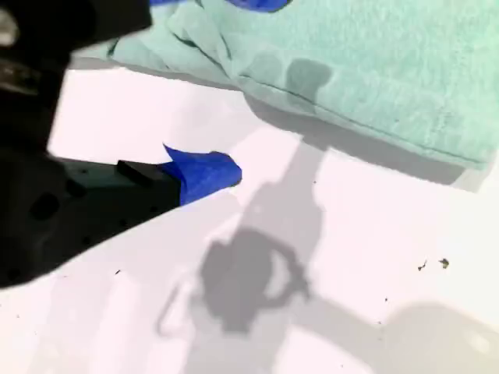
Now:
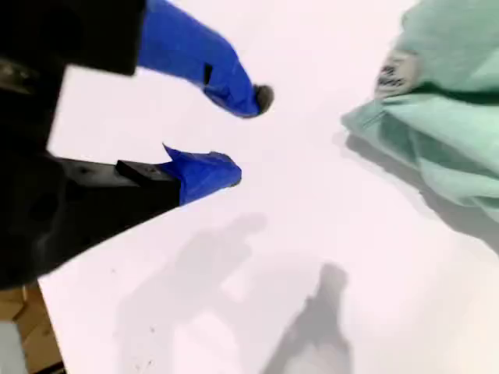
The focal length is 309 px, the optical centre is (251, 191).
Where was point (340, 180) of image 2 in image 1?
[136, 99]
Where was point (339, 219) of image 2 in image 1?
[138, 131]
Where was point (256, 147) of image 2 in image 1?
[86, 94]
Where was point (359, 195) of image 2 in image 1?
[147, 107]
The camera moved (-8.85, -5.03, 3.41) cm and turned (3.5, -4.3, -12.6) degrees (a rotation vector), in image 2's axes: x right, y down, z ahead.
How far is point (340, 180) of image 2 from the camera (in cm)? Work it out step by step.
Same point in image 1: (136, 99)
Lens distortion: small
Corrected for the turn = (136, 99) rotated by (-3.5, 4.3, 12.6) degrees = (183, 102)
Disparity in x = 183 - 340 = -157 px
Pixels from centre = 183 - 251 = -68 px
Depth = (focal length * move right - pixels from centre * move ahead) / disparity = (309 * (-8.85) - (-68) * 3.41) / (-157) = (-2734.65 - (-231.88)) / (-157) = -2502.77 / (-157) = 15.9 cm
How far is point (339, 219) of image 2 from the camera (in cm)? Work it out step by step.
Same point in image 1: (138, 131)
Lens distortion: small
Corrected for the turn = (138, 131) rotated by (-3.5, 4.3, 12.6) degrees = (178, 132)
Disparity in x = 178 - 339 = -161 px
Pixels from centre = 178 - 251 = -73 px
Depth = (focal length * move right - pixels from centre * move ahead) / disparity = (309 * (-8.85) - (-73) * 3.41) / (-161) = (-2734.65 - (-248.93)) / (-161) = -2485.72 / (-161) = 15.4 cm
